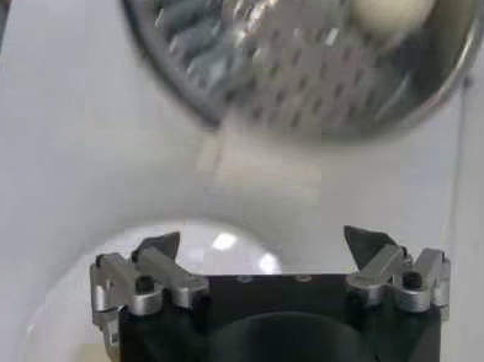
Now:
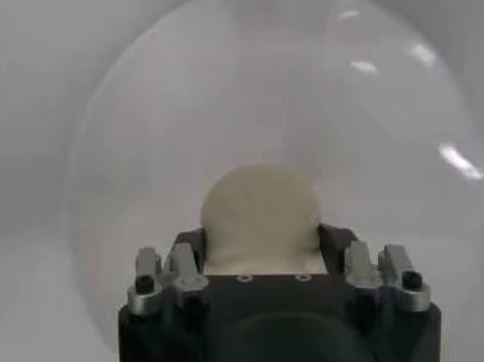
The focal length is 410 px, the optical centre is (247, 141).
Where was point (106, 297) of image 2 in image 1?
out of view
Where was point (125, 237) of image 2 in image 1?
out of view
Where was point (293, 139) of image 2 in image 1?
hidden
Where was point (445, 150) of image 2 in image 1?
hidden
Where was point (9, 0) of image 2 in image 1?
[7, 213]
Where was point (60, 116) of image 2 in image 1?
[28, 294]
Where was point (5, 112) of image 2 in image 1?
out of view
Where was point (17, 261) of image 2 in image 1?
out of view
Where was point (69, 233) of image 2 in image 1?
out of view
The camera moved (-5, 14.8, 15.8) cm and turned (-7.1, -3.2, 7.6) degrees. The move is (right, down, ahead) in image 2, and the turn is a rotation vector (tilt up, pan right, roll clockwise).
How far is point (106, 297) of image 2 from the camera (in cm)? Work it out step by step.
Same point in image 1: out of view, so can't triangulate
Depth ≈ 28.6 cm
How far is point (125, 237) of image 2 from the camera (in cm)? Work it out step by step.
Same point in image 1: out of view, so can't triangulate
Depth ≈ 29.2 cm
